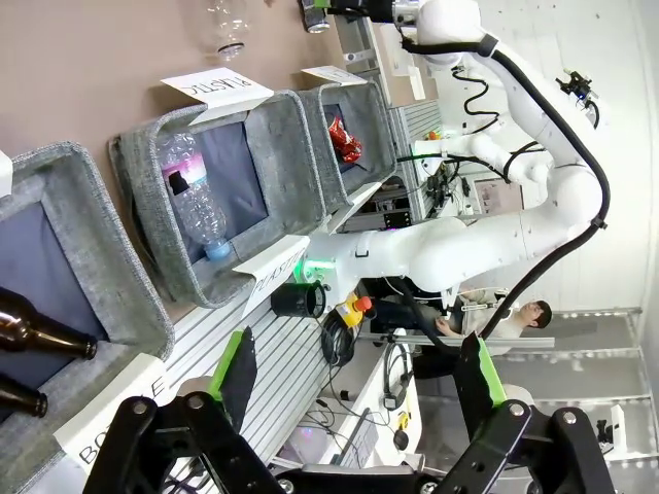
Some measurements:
- Is the separation between the spot at (102, 116) and the camera under 20 cm?
- No
- Compared with the spot at (102, 246), is the spot at (320, 322) closer to the camera?
- No
- What's the spatial distance between the spot at (456, 242) and the spot at (102, 116)? (Unit: centimetres)
- Approx. 67.7 cm
- Which is more close to camera, the spot at (415, 132) or the spot at (456, 242)?
- The spot at (456, 242)
- Which is further off, the spot at (78, 364) or the spot at (375, 182)?
- The spot at (375, 182)
- how far between the spot at (102, 246) and the spot at (78, 364)
(Unit: centimetres)
- Approx. 12.9 cm
- Distance of the spot at (415, 132) relative to the spot at (375, 182)? (Unit: centimetres)
- Approx. 153.0 cm
